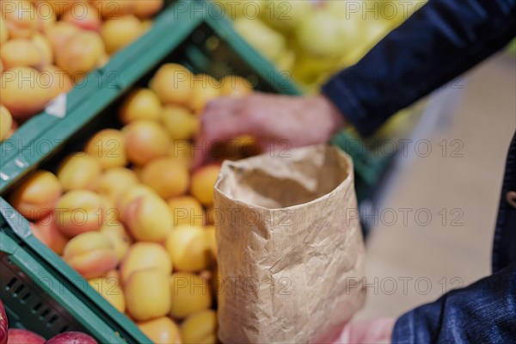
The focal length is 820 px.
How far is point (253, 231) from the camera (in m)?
0.66
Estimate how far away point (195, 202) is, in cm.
87.2
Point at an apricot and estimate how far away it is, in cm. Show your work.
Location: (90, 254)
Edges: (64, 248), (115, 260)
Span in the image = √((115 - 64)² + (260 - 248)²) = 52 px
Actual span ≈ 4.8 cm
Depth = focal length × actual span / span in the image = 820 × 4.8 / 52 = 75.7 cm
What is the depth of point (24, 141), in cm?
74.9
